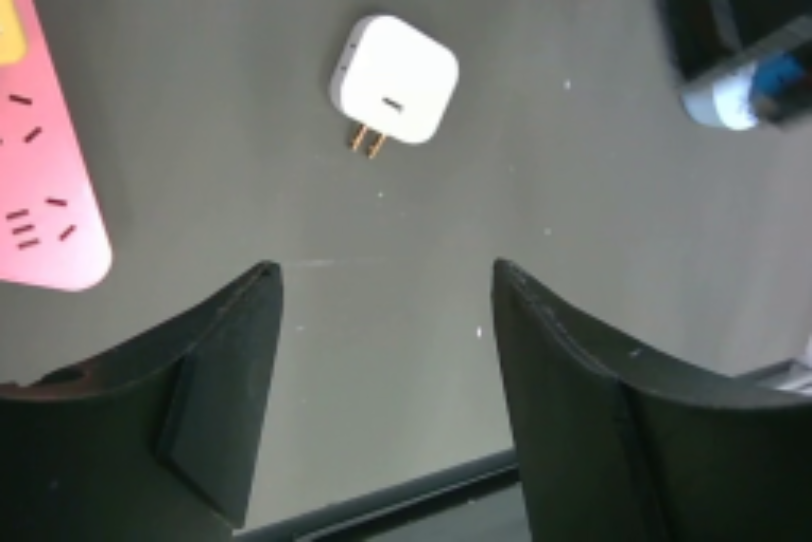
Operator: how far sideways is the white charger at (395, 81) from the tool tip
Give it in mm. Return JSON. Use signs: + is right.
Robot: {"right_mm": 5}
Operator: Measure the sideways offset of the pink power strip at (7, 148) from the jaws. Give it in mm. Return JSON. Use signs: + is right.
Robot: {"right_mm": -141}
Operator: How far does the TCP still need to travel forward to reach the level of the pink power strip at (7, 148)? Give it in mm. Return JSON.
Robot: {"value_mm": 64}
